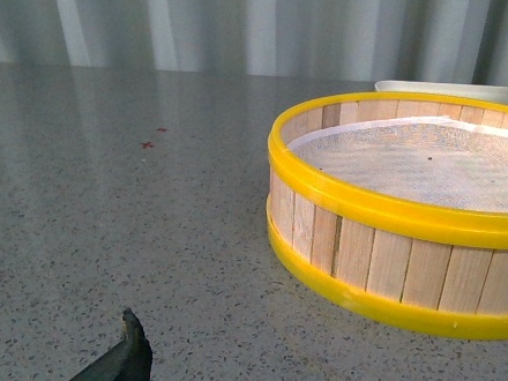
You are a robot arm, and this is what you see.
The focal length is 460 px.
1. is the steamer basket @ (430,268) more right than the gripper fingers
yes
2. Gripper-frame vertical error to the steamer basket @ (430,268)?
4.1 cm down
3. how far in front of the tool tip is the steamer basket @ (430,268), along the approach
9.8 cm
